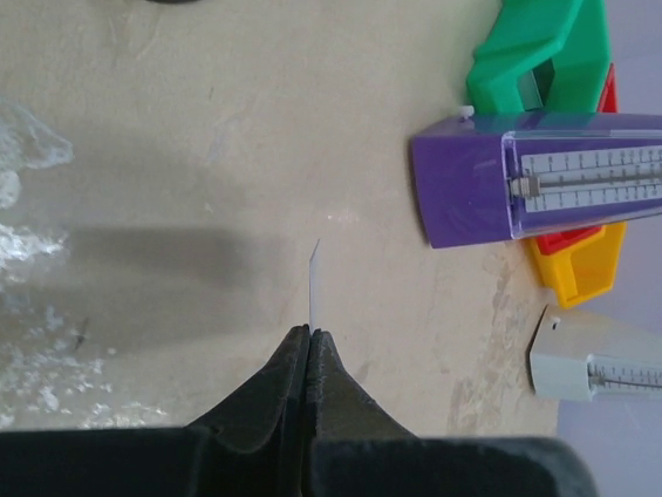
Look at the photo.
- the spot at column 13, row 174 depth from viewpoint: 16.4 cm
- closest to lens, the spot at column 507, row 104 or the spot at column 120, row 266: The spot at column 120, row 266
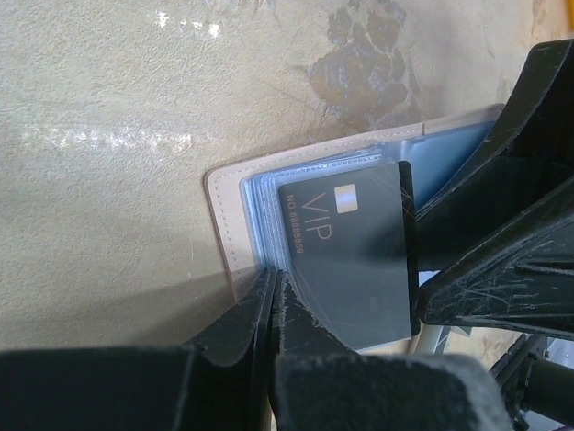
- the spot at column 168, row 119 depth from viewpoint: 12.0 cm
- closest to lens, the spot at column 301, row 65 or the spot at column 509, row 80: The spot at column 301, row 65
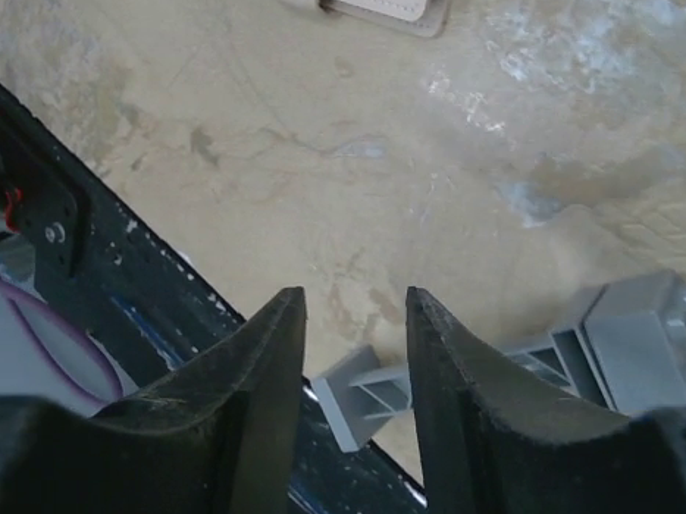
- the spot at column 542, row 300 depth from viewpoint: 19.5 cm
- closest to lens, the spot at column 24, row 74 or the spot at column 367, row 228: The spot at column 367, row 228
